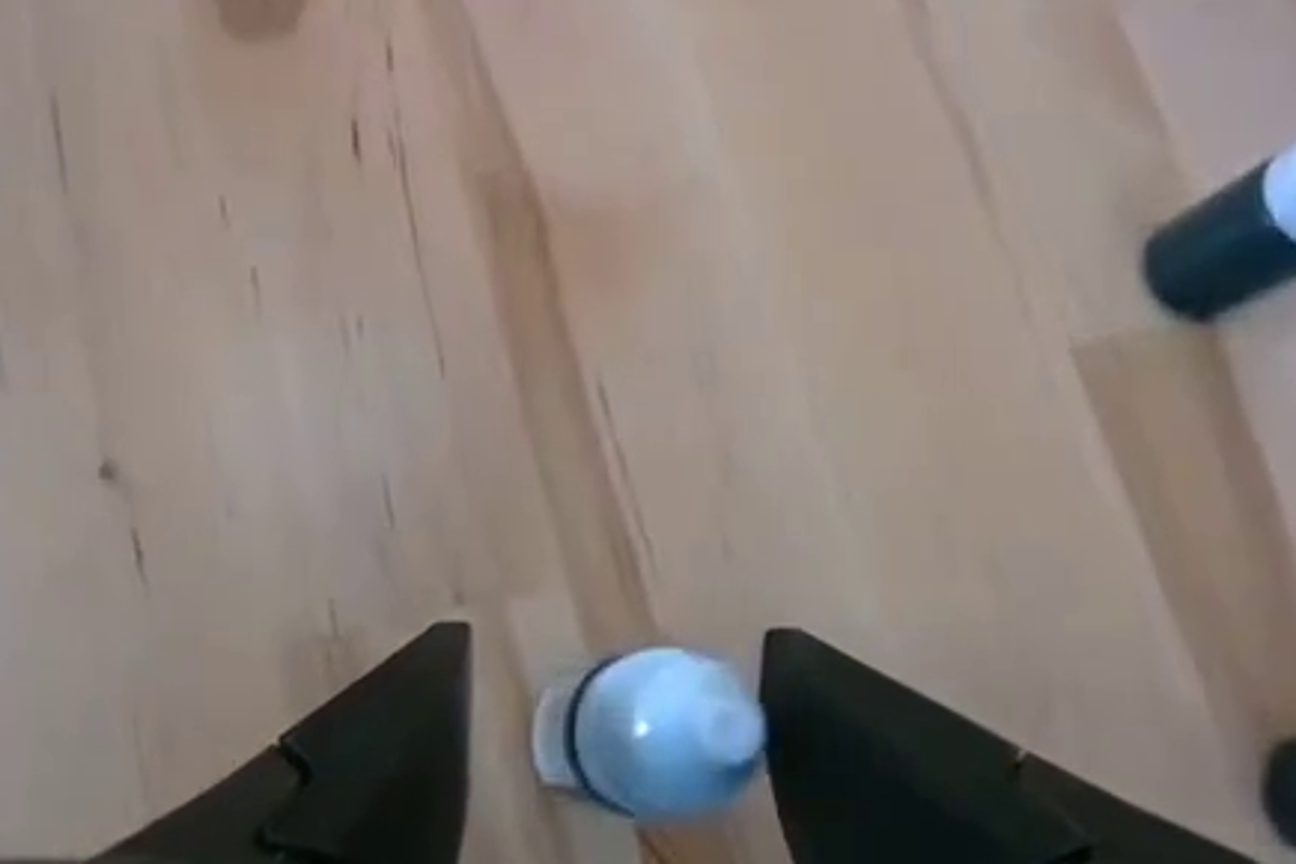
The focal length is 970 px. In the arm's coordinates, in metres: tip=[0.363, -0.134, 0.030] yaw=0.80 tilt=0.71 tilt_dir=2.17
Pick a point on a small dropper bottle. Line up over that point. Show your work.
Small dropper bottle: pixel (645, 728)
Where the gripper would land: (635, 677)
Error right in the image ≈ -0.004 m
Error up in the image ≈ -0.008 m
Image right, in the arm's axes = (cos(yaw), sin(yaw)) = (cos(0.80), sin(0.80)) = (0.697, 0.717)
Image up, in the arm's axes = (-sin(yaw), cos(yaw)) = (-0.717, 0.697)
Move = error right * image right + error up * image up = -0.004 * (0.697, 0.717) + (-0.008) * (-0.717, 0.697) = (0.003, -0.008) m
Target = tip + move = (0.363, -0.134) + (0.003, -0.008) = (0.366, -0.142) m
Distance to move = sqrt(0.003^2 + (-0.008)^2) = 0.009 m
Lined up already (within 0.02 m)? 0.009 < 0.02, so yes
